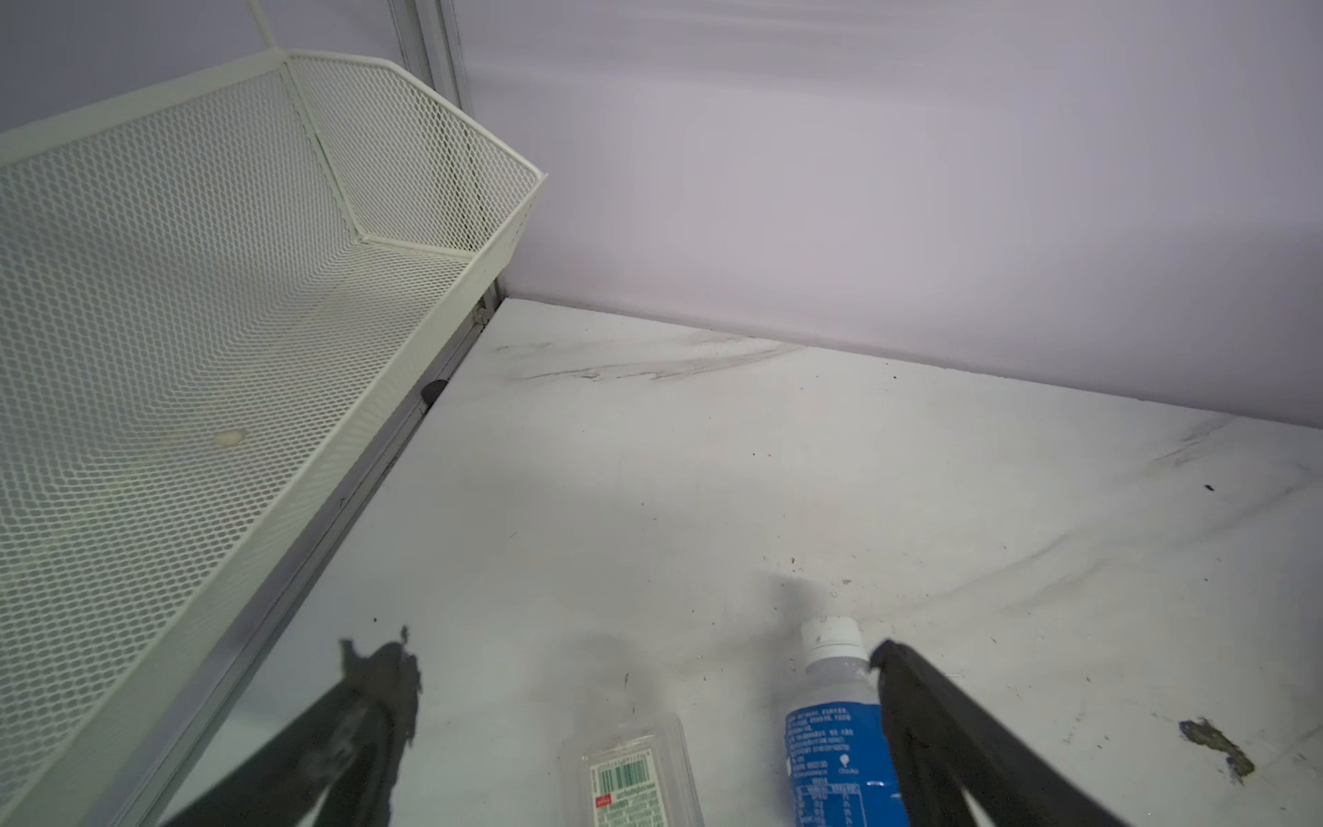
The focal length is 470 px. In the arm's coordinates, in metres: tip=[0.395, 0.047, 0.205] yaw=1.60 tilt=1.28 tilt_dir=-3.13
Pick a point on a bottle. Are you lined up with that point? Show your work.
Bottle: at (838, 756)
Spot straight below the gripper: (638, 792)
Gap right in the image ≈ 0.083 m
Gap up in the image ≈ 0.012 m
Image right, in the arm's axes = (cos(yaw), sin(yaw)) = (cos(1.60), sin(1.60)) = (-0.029, 1.000)
Image up, in the arm's axes = (-sin(yaw), cos(yaw)) = (-1.000, -0.029)
Move = gap right × image right + gap up × image up = 0.083 × (-0.029, 1.000) + 0.012 × (-1.000, -0.029) = (-0.014, 0.083) m
New position = tip + move = (0.395, 0.047) + (-0.014, 0.083) = (0.381, 0.130) m
Length of the move = √((-0.014)² + 0.083²) = 0.084 m
Lined up (within 0.02 m)? 0.084 ≥ 0.02, so no
